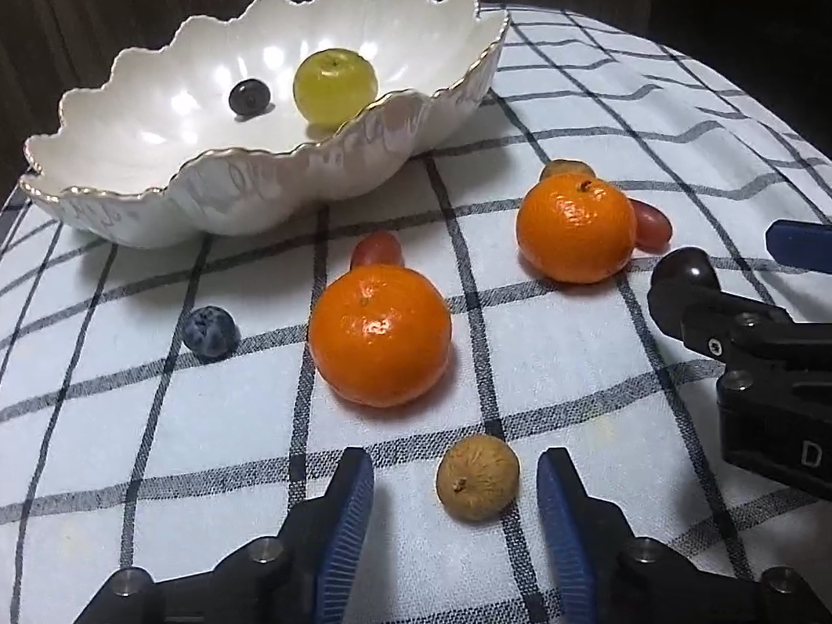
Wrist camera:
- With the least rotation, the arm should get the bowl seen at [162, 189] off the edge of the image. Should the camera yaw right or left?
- Right
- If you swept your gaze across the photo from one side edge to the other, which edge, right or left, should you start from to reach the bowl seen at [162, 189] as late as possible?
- Right
